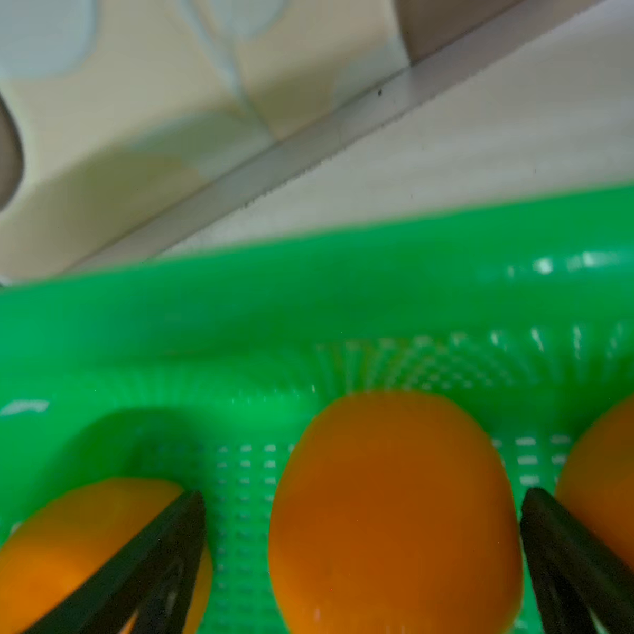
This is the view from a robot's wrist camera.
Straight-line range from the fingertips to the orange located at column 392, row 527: 1.2 cm.
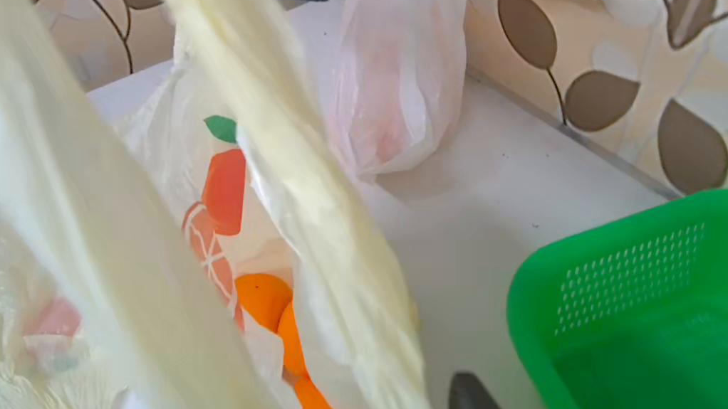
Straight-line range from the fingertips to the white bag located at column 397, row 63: 41.3 cm.
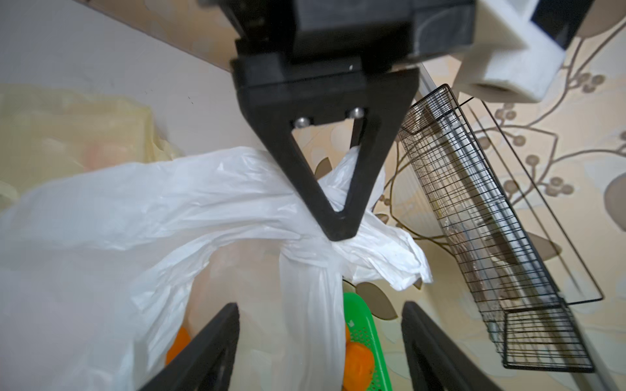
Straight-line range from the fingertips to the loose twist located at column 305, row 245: 4.0 cm.
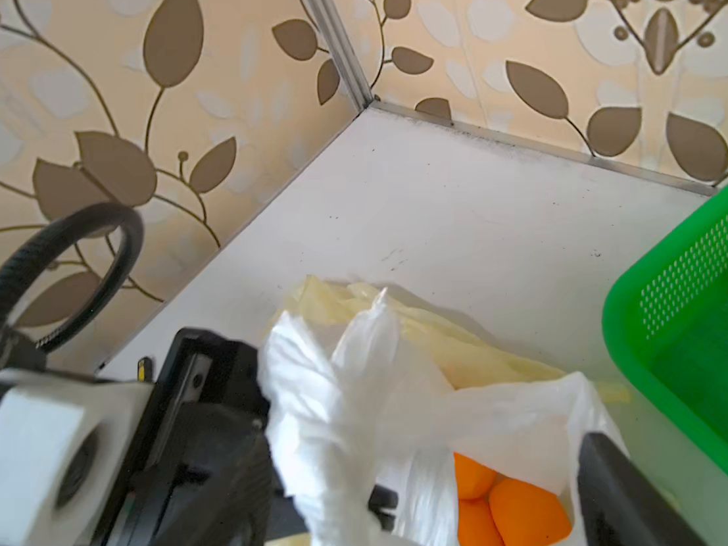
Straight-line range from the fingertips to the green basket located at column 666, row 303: 42.5 cm.
